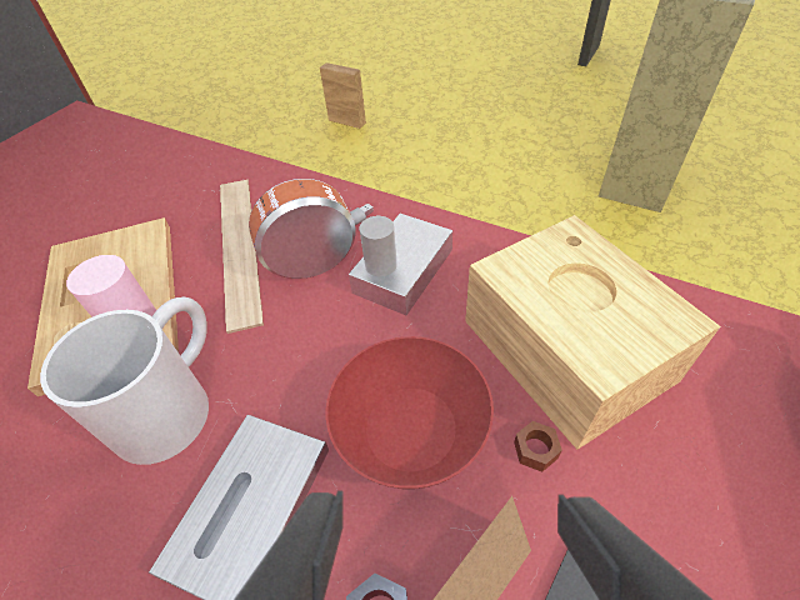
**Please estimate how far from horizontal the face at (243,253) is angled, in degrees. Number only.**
0

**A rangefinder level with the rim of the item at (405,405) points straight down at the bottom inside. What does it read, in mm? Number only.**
33

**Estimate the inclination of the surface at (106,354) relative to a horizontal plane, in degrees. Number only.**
90

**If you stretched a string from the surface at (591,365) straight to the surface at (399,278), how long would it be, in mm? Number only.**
168

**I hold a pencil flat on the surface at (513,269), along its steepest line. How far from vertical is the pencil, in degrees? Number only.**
90

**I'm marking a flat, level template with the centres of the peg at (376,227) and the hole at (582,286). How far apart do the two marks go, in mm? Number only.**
156

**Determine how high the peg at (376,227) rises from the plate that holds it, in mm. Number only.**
42

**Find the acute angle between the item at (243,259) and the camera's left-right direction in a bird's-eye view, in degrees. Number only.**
75

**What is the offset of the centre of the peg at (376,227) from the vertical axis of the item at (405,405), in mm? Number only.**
139

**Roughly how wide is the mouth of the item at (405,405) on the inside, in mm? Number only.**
103

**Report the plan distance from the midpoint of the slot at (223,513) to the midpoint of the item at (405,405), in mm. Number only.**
127

